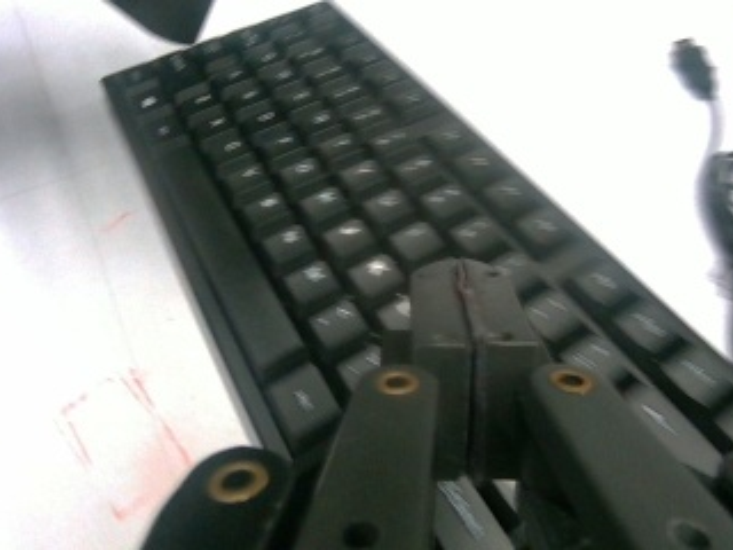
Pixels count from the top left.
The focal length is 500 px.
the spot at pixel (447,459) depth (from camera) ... 7.8 centimetres
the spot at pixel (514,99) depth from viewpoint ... 24.6 centimetres
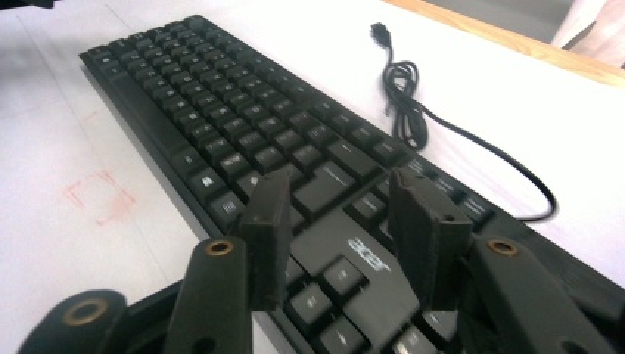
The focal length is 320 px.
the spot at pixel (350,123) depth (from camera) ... 21.5 centimetres
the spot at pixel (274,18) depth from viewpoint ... 38.4 centimetres
